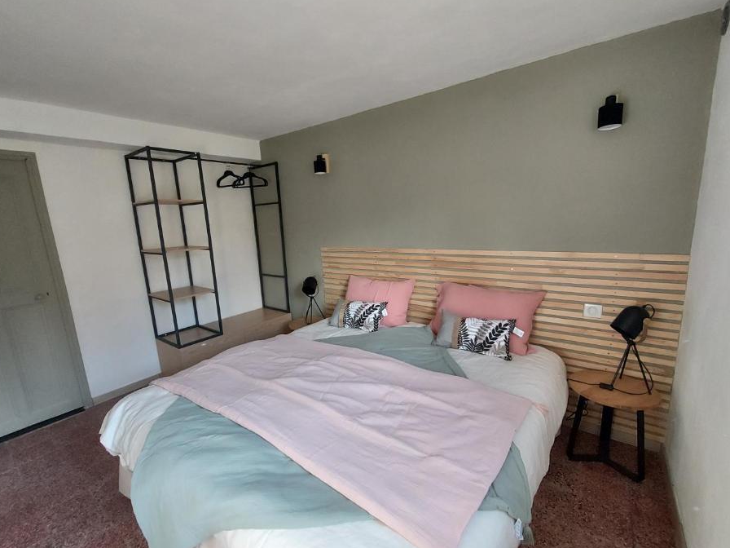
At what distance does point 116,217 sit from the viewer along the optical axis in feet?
9.52

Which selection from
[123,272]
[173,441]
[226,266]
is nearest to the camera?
[173,441]

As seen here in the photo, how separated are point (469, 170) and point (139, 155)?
2.89m

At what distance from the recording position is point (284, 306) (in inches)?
153

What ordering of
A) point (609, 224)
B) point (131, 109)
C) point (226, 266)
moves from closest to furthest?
point (609, 224)
point (131, 109)
point (226, 266)

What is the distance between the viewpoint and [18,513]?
5.77 feet

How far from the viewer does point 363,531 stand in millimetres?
956

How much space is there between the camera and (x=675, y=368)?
6.42ft

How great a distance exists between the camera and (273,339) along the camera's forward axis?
2.47 meters

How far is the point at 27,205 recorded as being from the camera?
2437mm

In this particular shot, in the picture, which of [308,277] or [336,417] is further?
[308,277]

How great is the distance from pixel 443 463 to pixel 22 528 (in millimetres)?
2243

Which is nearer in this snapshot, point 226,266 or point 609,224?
point 609,224

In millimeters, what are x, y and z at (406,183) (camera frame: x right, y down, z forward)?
(341, -749, 2786)

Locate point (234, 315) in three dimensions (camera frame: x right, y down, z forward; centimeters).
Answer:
(-154, 48, 379)

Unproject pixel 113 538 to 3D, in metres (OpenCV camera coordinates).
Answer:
(-1.26, 1.32, 1.59)

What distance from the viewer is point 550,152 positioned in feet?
7.12

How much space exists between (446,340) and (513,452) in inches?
40.6

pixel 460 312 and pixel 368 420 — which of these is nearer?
pixel 368 420

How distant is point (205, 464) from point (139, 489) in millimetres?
301

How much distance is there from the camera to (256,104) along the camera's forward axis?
8.42ft

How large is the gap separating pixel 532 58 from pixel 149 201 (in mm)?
3070

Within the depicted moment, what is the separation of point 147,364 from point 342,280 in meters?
2.11
